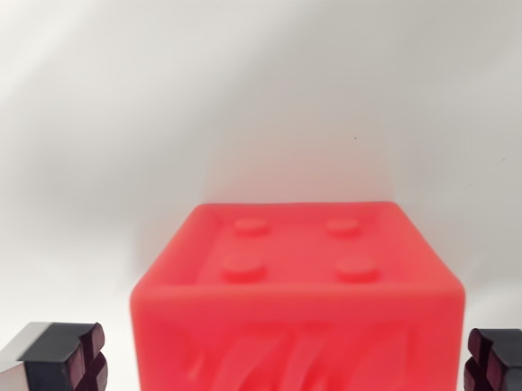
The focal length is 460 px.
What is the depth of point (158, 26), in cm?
10.8
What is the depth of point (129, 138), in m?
0.116
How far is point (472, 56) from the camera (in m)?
0.109
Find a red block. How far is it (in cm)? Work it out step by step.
Pixel: (285, 317)
Edge pixels: (132, 317), (462, 317)
Size in pixels = 462 - 132 = 330 px
Real size ≈ 5.4 cm
Depth = focal length · real size / size in pixels = 460 · 5.4 / 330 = 7.5 cm
